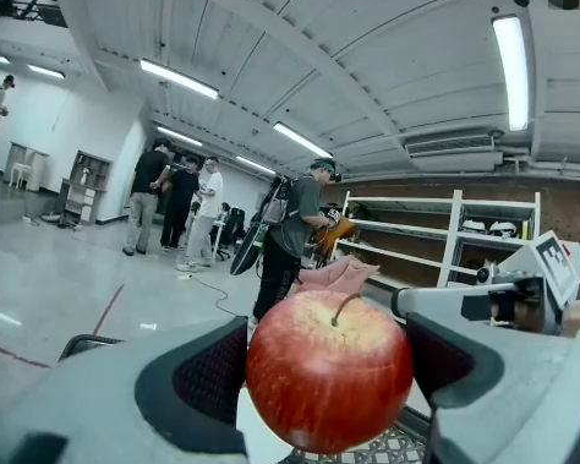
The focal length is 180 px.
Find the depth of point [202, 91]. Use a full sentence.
Point [202, 91] is at a depth of 2.19 m.
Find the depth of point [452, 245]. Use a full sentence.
Point [452, 245] is at a depth of 1.72 m.
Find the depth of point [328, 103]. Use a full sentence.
Point [328, 103] is at a depth of 2.41 m.
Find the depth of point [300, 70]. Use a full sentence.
Point [300, 70] is at a depth of 1.92 m.
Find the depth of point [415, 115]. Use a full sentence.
Point [415, 115] is at a depth of 1.91 m.
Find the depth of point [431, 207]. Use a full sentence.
Point [431, 207] is at a depth of 2.34 m.
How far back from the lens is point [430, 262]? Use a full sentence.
From where the picture was taken, point [430, 262] is about 1.96 m away.
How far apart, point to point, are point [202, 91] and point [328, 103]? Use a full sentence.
Taking depth into account, point [202, 91] and point [328, 103] are 1.84 m apart.
